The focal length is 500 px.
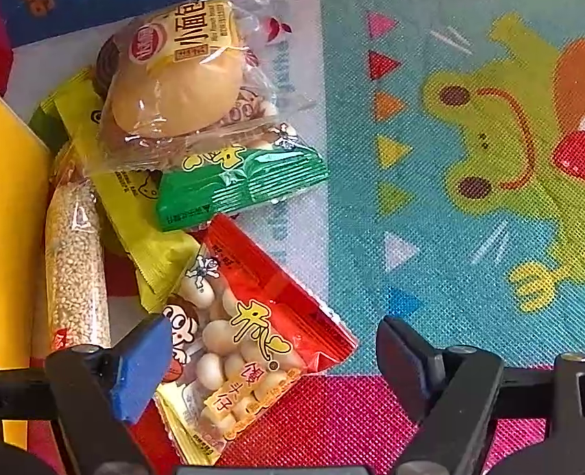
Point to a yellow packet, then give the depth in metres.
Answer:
[136,214], 0.203 metres

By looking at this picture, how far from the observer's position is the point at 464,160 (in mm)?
206

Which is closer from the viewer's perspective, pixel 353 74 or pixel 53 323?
pixel 53 323

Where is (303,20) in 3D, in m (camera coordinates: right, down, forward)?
(0.006, -0.107, 0.239)

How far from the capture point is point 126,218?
0.20m

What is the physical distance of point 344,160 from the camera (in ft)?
0.71

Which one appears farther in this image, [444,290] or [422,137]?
[422,137]

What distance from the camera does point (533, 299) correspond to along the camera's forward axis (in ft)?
0.60

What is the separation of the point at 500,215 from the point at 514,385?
0.13 m

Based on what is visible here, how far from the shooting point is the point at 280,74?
233 millimetres

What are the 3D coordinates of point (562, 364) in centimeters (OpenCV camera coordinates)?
(5.0, 2.4, 8.4)

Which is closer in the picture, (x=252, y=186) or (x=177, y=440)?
(x=177, y=440)

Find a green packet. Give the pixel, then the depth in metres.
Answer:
[245, 187], 0.201 metres

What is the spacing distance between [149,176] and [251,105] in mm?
53

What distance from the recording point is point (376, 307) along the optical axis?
7.62 inches

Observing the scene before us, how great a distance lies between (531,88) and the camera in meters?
0.21

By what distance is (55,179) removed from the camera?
236 millimetres

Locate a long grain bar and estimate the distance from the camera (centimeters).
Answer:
(74, 262), 19.2 centimeters

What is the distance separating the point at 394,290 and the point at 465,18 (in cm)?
13.8

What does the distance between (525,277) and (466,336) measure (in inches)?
1.32
